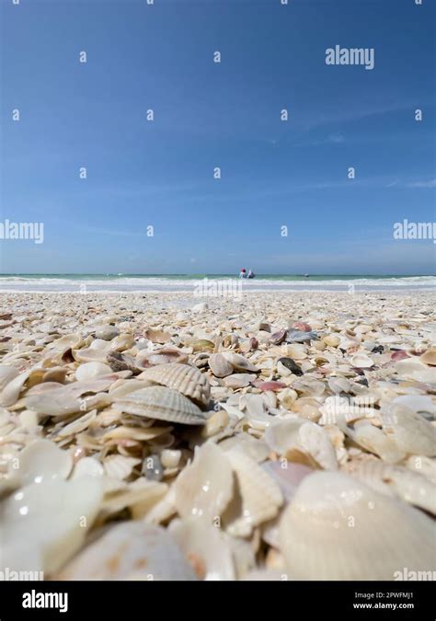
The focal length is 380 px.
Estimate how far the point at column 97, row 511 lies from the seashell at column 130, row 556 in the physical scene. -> Estimated: 1.6 centimetres.
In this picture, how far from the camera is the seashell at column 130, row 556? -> I'd estimate 9.8 centimetres.
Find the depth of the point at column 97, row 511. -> I'd say 10.7 centimetres.
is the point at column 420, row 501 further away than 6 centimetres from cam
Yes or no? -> yes
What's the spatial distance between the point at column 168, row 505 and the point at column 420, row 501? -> It's about 7.5 centimetres.
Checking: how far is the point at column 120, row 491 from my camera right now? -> Looks like 11.4 centimetres.
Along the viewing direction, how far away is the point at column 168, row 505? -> About 11.4 centimetres from the camera.
